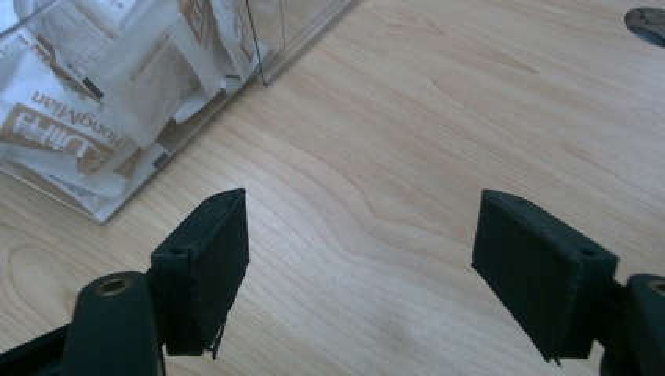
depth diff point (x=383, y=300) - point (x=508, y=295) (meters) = 0.08
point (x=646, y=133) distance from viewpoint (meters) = 0.21
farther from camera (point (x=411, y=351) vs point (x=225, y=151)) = point (x=225, y=151)
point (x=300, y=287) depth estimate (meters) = 0.17
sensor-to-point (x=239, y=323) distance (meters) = 0.16
